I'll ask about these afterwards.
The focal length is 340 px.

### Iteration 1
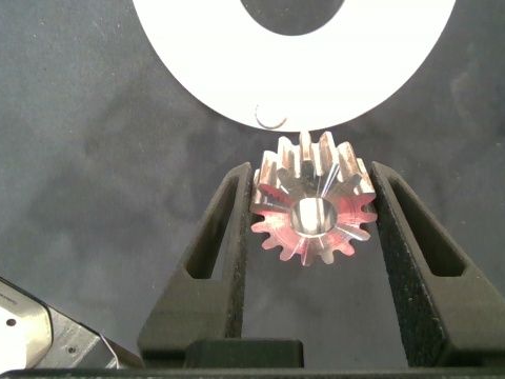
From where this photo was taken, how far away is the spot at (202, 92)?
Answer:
6.4 inches
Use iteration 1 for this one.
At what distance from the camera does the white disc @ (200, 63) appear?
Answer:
6.1 inches
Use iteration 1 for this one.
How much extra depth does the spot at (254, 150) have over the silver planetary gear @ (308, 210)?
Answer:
2.8 inches

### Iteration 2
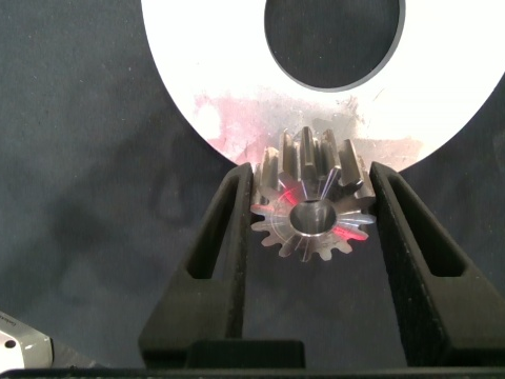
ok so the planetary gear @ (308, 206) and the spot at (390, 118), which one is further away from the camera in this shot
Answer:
the spot at (390, 118)
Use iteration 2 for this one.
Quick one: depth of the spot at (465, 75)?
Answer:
4.9 inches

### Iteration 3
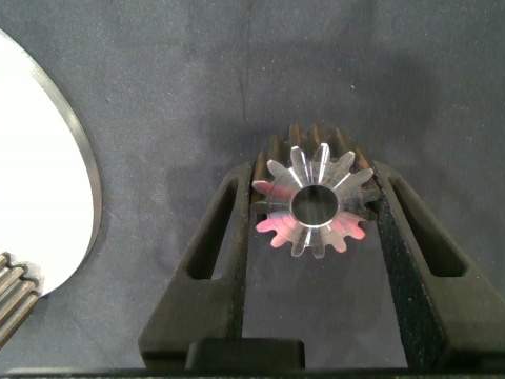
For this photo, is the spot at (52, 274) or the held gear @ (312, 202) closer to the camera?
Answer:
the held gear @ (312, 202)

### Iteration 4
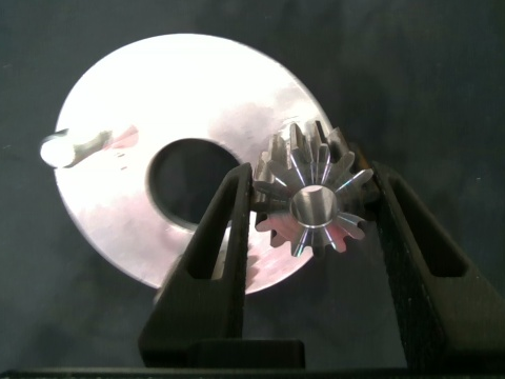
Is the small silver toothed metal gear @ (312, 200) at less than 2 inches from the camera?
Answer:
nope
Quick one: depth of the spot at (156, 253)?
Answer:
7.3 inches
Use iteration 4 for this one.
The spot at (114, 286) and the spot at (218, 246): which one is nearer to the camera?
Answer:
the spot at (218, 246)
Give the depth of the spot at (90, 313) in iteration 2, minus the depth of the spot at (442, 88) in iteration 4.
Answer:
3.0 inches
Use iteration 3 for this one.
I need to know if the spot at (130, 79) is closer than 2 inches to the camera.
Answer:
nope
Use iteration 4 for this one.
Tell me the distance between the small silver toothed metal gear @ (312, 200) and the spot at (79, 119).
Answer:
4.3 inches
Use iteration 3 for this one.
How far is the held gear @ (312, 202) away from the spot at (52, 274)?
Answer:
4.8 inches
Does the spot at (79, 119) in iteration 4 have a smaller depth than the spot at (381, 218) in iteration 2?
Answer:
nope
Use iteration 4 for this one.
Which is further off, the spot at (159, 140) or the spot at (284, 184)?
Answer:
the spot at (159, 140)
